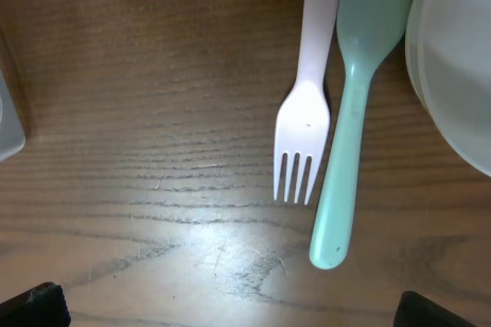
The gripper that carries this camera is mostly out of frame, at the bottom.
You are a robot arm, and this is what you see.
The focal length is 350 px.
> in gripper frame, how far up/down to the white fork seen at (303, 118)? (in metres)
0.034 m up.
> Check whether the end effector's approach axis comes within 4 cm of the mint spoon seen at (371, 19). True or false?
False.
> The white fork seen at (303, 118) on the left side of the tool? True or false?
False.
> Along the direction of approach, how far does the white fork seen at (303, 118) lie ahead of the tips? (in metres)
Approx. 0.093 m.
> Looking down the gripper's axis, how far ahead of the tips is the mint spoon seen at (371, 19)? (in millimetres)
Approx. 98 mm.
